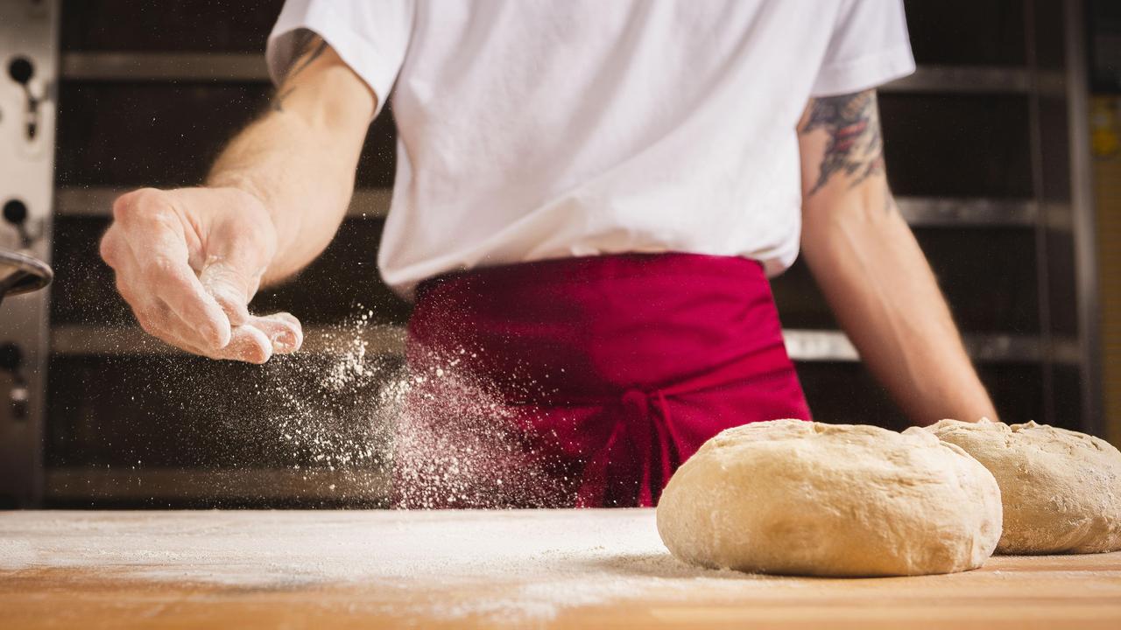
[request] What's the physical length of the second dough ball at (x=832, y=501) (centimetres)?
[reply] 22.3
